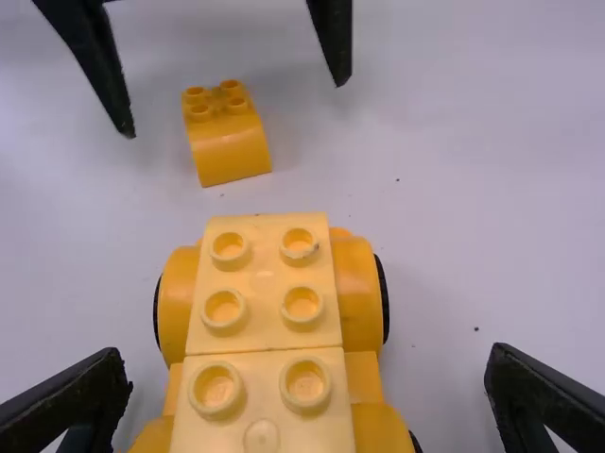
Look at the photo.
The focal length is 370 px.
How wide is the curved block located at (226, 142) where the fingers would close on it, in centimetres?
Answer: About 3.2 cm
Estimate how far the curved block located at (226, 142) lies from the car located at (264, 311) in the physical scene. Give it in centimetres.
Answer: About 9.7 cm
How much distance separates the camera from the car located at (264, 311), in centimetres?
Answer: About 8.2 cm
